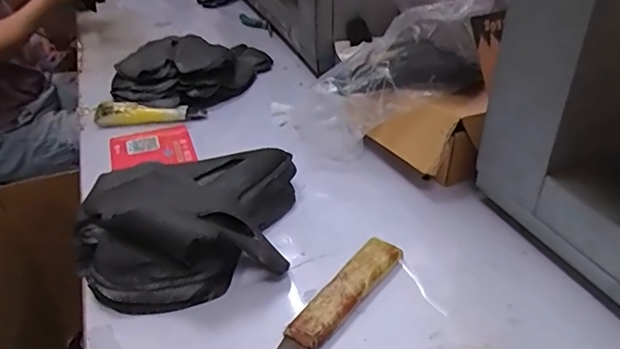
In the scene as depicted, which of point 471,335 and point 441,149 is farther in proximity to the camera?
point 441,149

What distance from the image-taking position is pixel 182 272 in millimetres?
480

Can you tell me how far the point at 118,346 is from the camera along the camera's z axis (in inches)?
17.83

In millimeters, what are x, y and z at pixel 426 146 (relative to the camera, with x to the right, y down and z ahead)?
(142, -34, 626)

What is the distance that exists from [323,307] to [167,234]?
0.162 metres

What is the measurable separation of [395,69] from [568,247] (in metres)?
0.294

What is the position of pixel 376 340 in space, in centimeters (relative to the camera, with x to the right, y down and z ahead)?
(6.0, 15.2, 45.9)

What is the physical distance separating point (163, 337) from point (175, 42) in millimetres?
659

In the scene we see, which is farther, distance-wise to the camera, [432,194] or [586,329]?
[432,194]

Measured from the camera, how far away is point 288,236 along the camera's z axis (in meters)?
0.593

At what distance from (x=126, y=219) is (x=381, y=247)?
265 millimetres

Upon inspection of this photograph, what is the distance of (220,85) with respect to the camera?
860 millimetres

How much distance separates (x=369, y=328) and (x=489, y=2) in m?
0.419

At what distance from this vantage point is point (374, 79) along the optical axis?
0.646 m

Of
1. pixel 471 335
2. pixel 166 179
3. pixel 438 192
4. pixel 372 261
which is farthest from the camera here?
pixel 438 192

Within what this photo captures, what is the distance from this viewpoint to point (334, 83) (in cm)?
66.8

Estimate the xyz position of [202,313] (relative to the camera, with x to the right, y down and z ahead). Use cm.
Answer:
(-10.6, 13.6, 48.6)

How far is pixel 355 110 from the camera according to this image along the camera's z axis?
0.710 metres

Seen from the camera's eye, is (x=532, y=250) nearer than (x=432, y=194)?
Yes

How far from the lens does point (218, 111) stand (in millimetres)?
839

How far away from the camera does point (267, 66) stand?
38.72 inches

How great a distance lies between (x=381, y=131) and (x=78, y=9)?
973 mm

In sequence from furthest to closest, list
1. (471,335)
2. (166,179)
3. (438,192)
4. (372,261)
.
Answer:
1. (438,192)
2. (166,179)
3. (372,261)
4. (471,335)
